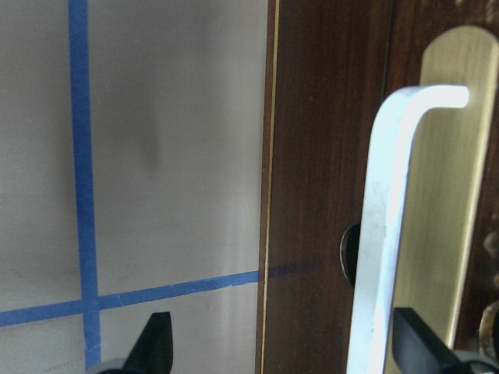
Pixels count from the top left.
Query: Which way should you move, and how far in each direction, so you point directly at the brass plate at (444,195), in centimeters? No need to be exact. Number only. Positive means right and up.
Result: (6, 6)
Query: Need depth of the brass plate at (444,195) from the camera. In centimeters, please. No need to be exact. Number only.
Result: 14
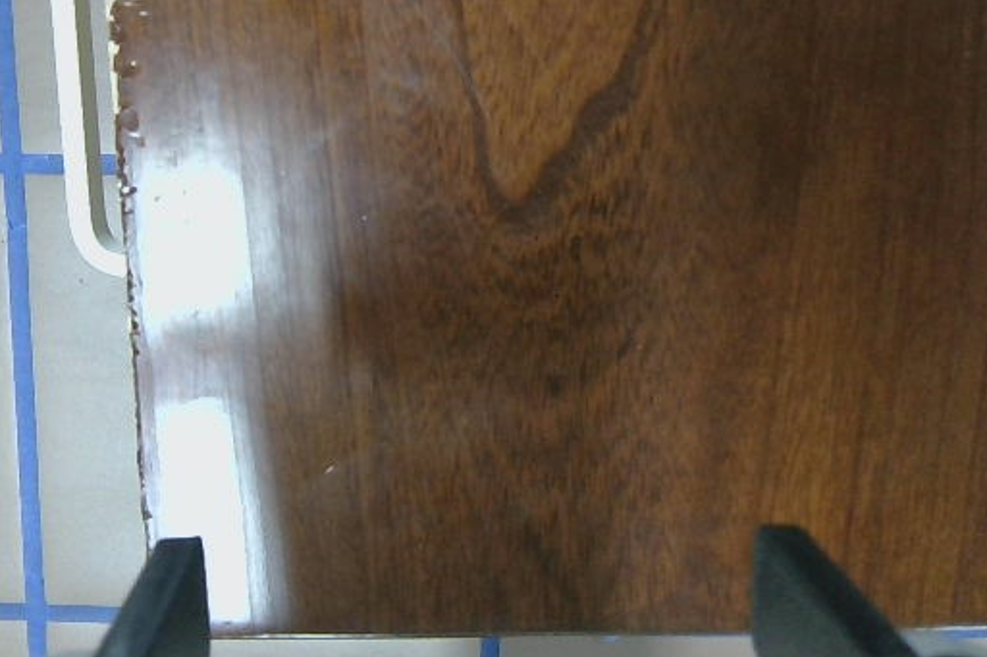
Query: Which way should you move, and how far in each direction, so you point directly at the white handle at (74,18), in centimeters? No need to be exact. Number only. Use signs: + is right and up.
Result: (-12, 11)
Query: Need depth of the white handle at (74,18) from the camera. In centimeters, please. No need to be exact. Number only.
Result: 28
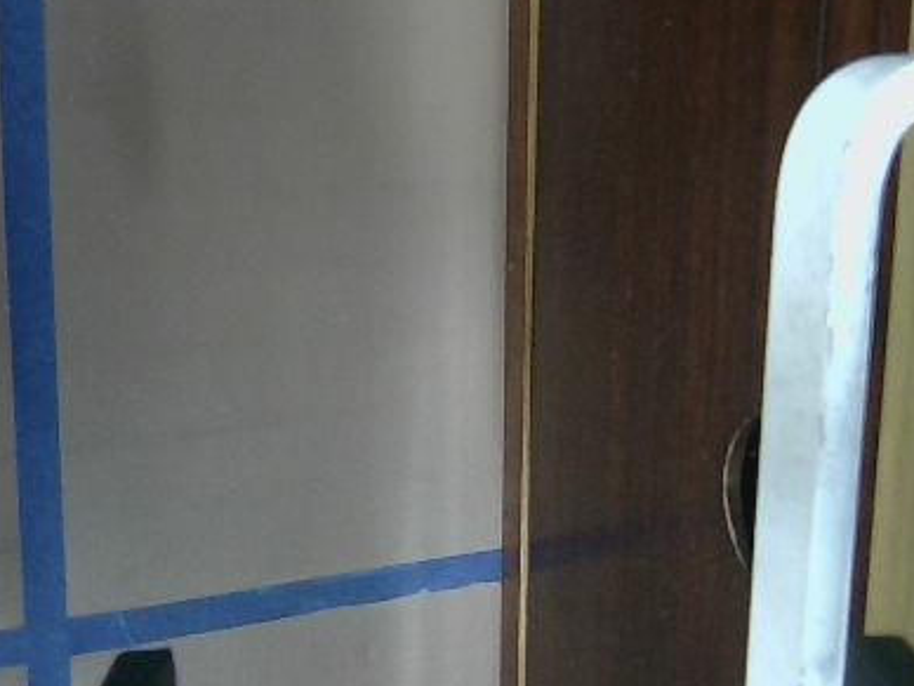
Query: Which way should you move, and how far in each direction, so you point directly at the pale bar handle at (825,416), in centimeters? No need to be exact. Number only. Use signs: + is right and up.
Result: (4, 4)
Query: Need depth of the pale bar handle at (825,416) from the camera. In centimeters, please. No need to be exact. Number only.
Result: 15
